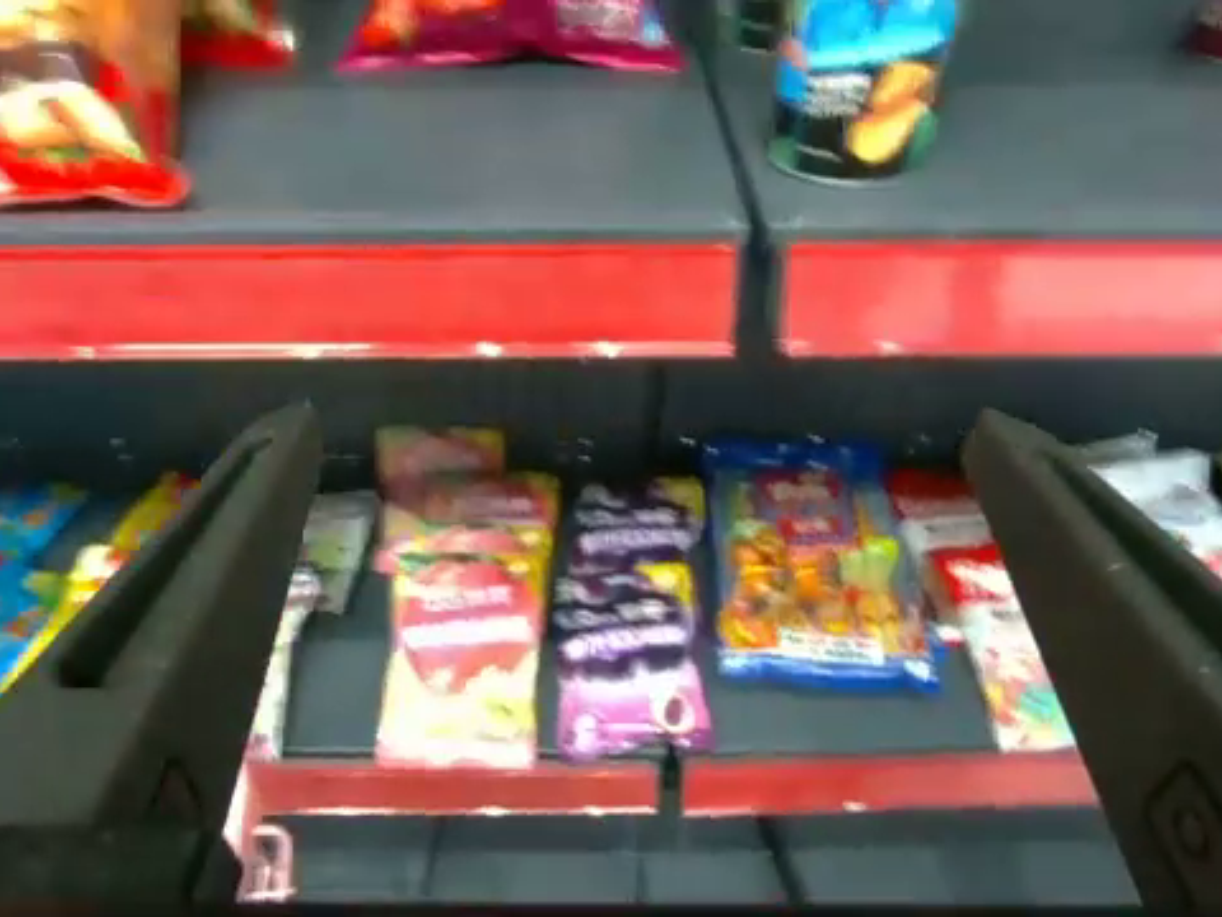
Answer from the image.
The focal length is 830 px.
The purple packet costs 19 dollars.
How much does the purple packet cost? The purple packet costs 19 dollars.
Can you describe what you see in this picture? Two dark gripper fingers reach towards grey shelves with red front edges, which hold colourful snack packets and a can-like container.
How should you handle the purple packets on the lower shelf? Grip gently, without crushing them.
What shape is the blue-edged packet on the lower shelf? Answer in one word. Rectangular
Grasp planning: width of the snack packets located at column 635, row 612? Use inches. 4.5 inches.
